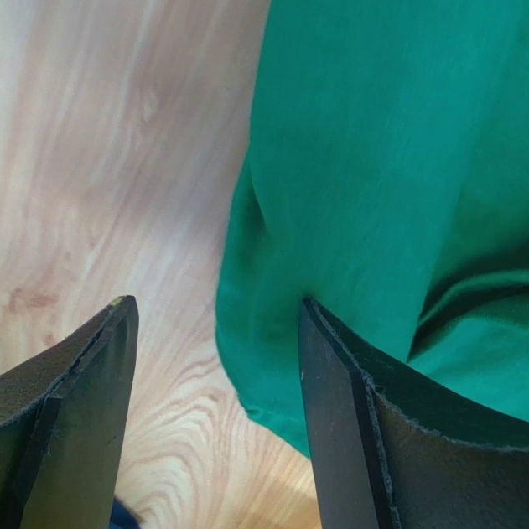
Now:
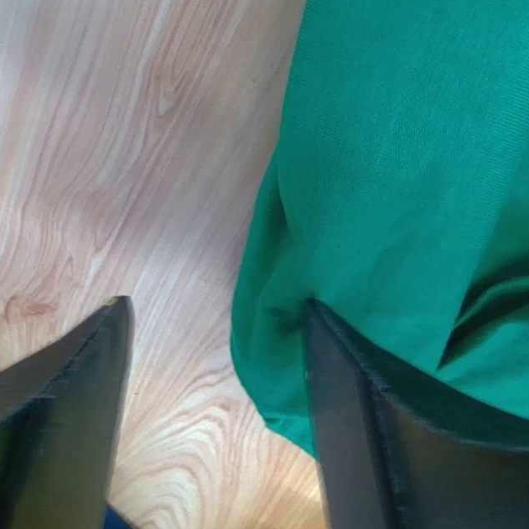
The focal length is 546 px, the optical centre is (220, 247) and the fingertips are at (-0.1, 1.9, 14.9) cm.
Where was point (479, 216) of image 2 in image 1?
[431, 215]
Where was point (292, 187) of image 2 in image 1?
[264, 190]
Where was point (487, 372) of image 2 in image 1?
[457, 367]
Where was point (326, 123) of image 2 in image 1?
[286, 128]
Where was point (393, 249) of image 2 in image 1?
[360, 248]
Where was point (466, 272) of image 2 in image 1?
[427, 269]
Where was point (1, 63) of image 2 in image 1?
[3, 74]
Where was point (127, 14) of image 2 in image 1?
[113, 30]
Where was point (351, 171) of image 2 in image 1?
[315, 176]
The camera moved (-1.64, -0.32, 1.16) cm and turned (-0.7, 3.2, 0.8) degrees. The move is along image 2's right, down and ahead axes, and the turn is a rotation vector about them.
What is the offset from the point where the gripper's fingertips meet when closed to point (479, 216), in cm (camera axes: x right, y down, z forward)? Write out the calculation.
In image 1: (431, 215)
Lens distortion: small
Without the rotation = (431, 215) rotated by (0.7, -3.2, -0.8) degrees = (396, 206)
Shift in x = 396 - 479 = -83 px
Pixels from centre = 396 - 220 = 176 px
Depth = (focal length * move right - pixels from centre * move ahead) / shift = (546 * (-1.64) - 176 * 1.16) / (-83) = (-895.44 - 204.16) / (-83) = -1099.6 / (-83) = 13.2 cm
Right of the camera = (x - centre x) * depth / focal length = (479 - 220) * 13.2 / 546 = 6.3 cm
Down from the camera = (y - centre y) * depth / focal length = (216 - 247) * 13.2 / 546 = -0.7 cm
Offset = (right, down, depth) - fingertips = (6.3, -0.7, 13.2) - (-0.1, 1.9, 14.9) = (6.4, -2.6, -1.7) cm
Is that point where the fingertips would close? no
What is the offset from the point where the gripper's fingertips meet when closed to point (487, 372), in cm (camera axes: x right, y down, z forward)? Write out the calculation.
In image 1: (457, 367)
Lens distortion: small
Without the rotation = (457, 367) rotated by (0.7, -3.2, -0.8) degrees = (423, 354)
Shift in x = 423 - 487 = -64 px
Pixels from centre = 423 - 220 = 203 px
Depth = (focal length * move right - pixels from centre * move ahead) / shift = (546 * (-1.64) - 203 * 1.16) / (-64) = (-895.44 - 235.48) / (-64) = -1130.92 / (-64) = 17.7 cm
Right of the camera = (x - centre x) * depth / focal length = (487 - 220) * 17.7 / 546 = 8.7 cm
Down from the camera = (y - centre y) * depth / focal length = (372 - 247) * 17.7 / 546 = 4.1 cm
Offset = (right, down, depth) - fingertips = (8.7, 4.1, 17.7) - (-0.1, 1.9, 14.9) = (8.8, 2.2, 2.8) cm
Is that point where the fingertips would close? no
